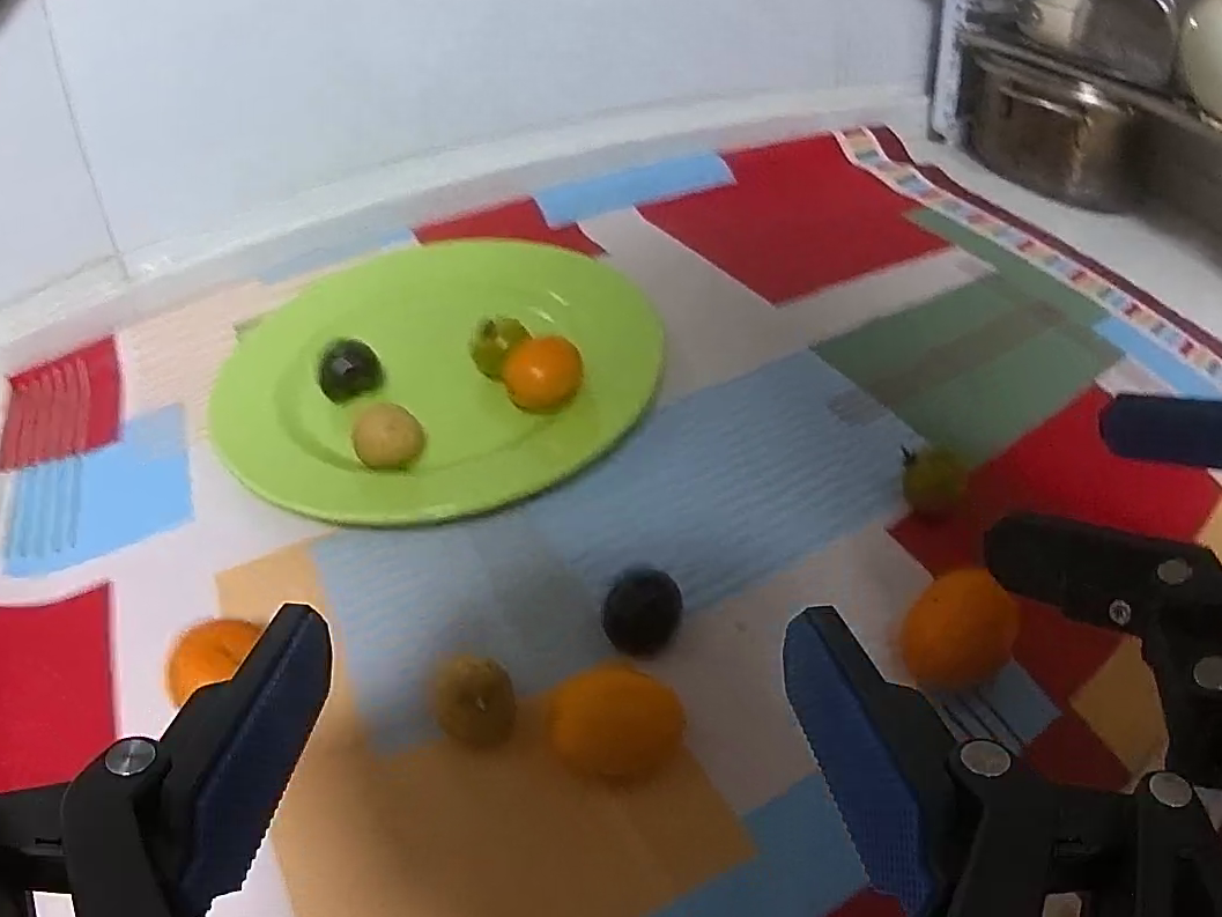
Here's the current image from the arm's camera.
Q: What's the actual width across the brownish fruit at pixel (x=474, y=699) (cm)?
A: Close to 2.5 cm.
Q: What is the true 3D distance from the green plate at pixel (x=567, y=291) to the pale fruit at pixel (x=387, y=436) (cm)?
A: The distance is about 13.9 cm.
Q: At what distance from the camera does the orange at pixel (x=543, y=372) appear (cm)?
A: It's about 29.4 cm away.
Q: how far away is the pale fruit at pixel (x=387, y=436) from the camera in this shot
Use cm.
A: It's about 27.6 cm away.
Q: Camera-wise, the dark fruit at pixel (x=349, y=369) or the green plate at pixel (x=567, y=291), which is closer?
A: The dark fruit is closest.
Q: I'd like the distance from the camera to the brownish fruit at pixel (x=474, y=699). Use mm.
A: About 188 mm from the camera.
